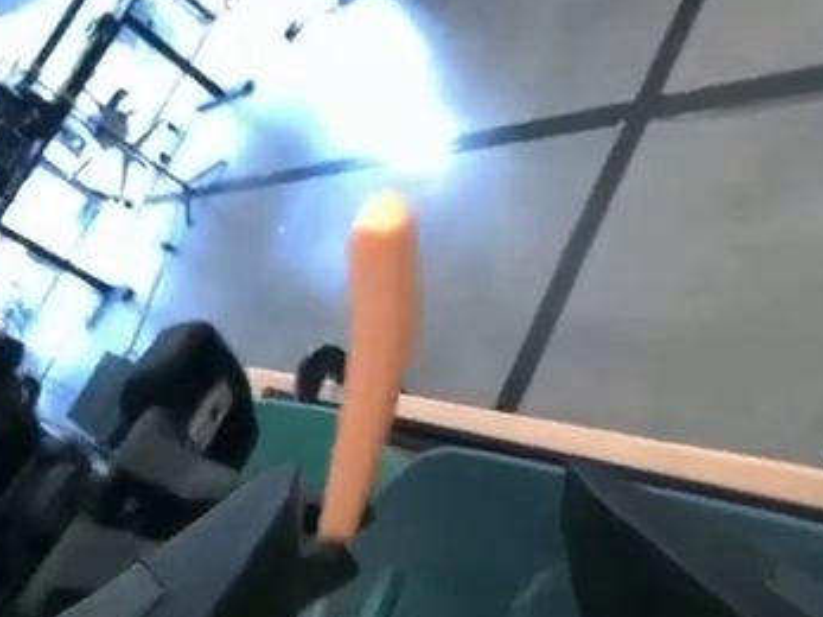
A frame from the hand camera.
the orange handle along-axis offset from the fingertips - 5.3 cm
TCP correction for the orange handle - Left 1.0 cm, up 2.9 cm
